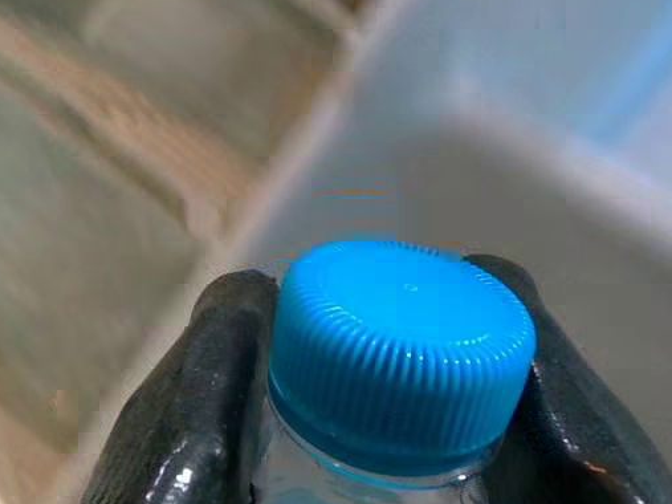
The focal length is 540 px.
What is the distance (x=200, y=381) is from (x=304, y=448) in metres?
0.01

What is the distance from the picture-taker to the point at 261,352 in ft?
0.23

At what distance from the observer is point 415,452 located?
0.06 metres

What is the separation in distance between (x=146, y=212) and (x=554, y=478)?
1.162 ft

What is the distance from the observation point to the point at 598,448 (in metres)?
0.06

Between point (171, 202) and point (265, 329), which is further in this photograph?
point (171, 202)

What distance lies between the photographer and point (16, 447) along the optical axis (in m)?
0.39

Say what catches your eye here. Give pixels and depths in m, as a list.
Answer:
- blue cap [403, 349]: 0.057 m
- bottle [398, 383]: 0.056 m

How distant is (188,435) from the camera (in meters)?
0.06

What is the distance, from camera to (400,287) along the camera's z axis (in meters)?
0.07

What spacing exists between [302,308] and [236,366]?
0.01 metres

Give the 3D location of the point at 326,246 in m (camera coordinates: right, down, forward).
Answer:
(-0.002, -0.001, 0.076)

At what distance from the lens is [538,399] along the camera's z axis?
6.3 centimetres

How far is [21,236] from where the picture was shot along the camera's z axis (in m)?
0.39

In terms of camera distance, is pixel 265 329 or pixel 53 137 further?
pixel 53 137

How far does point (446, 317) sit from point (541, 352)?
15 millimetres

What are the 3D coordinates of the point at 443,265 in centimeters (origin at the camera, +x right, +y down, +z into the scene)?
(1.4, 0.2, 7.4)

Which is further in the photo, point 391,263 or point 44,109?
point 44,109
